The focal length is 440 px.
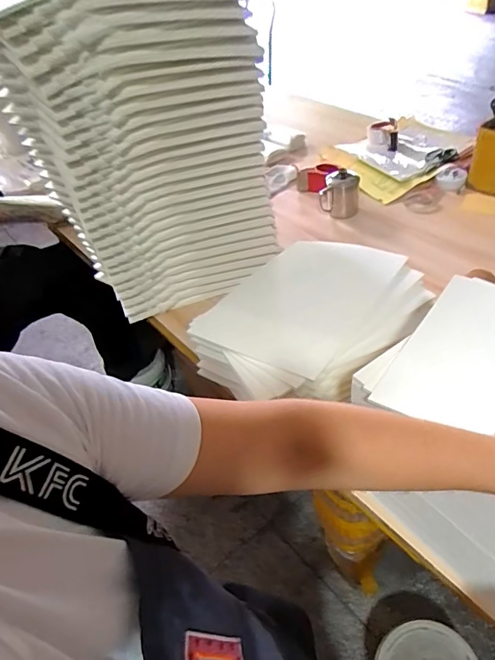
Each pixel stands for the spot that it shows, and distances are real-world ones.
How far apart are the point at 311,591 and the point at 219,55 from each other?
139.3cm

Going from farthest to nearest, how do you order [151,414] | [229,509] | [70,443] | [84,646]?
1. [229,509]
2. [151,414]
3. [70,443]
4. [84,646]

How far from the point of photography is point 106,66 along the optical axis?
0.781 meters

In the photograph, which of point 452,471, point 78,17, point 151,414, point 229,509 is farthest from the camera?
point 229,509

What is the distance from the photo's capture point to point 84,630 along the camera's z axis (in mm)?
214

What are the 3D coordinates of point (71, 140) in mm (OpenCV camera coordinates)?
(-267, -282, 821)

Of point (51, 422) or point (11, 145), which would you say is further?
point (11, 145)

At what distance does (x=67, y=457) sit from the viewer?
0.251 m

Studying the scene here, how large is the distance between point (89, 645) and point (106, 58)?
31.13 inches

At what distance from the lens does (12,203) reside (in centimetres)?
124.7

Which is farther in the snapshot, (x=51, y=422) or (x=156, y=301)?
(x=156, y=301)

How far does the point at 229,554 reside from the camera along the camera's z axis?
1398 millimetres

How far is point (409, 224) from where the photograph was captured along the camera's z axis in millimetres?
1281

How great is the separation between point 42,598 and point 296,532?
138.9cm

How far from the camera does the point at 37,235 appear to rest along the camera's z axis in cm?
153.6

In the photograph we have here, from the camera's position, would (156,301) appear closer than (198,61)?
No

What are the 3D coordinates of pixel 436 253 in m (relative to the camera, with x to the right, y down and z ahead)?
(0.504, -0.190, 1.150)

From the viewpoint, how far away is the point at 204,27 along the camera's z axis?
84.3 cm

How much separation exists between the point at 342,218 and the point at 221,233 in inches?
17.95

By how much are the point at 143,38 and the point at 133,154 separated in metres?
0.163

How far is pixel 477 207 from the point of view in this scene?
125.3 cm

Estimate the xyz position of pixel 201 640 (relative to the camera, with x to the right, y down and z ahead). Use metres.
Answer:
(-0.033, 0.220, 0.281)

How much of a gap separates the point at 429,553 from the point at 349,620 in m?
0.897
